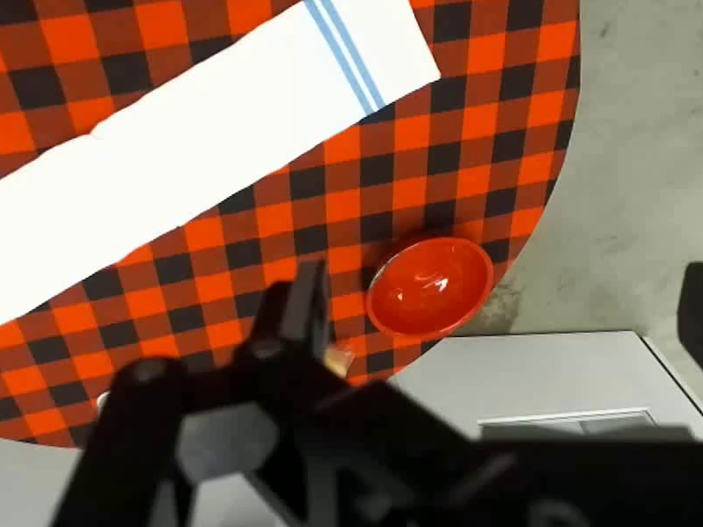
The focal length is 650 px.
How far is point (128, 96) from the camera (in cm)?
61.3
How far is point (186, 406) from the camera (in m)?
0.101
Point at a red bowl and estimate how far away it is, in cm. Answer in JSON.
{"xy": [430, 290], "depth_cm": 86.4}
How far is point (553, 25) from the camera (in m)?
0.681
